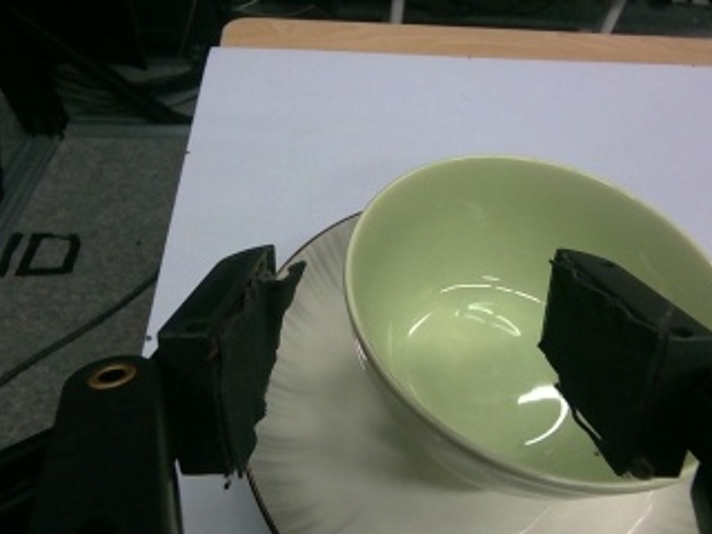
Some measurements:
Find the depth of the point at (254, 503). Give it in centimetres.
16.7 cm

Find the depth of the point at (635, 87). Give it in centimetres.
37.1 cm

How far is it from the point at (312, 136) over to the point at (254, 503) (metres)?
0.212 m

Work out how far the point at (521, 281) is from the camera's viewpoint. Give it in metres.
0.198 m

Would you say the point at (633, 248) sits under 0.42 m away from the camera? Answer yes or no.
yes

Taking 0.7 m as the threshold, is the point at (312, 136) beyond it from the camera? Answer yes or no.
no

